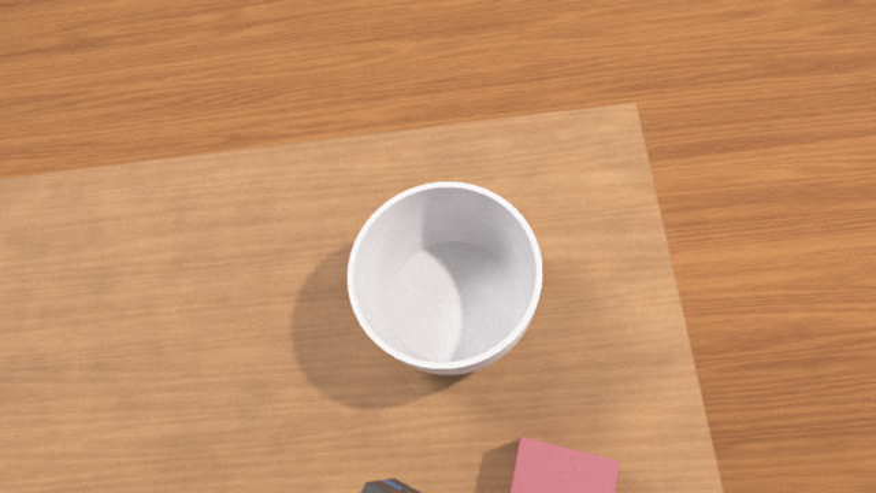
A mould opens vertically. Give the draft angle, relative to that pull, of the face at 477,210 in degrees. 4 degrees
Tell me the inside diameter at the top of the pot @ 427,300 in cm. 16.0 centimetres
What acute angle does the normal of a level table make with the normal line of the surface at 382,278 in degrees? 76 degrees
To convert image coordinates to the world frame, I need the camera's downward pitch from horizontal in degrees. 69 degrees
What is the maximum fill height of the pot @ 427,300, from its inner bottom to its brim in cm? 10.2 centimetres
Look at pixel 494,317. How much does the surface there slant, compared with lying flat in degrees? 0 degrees
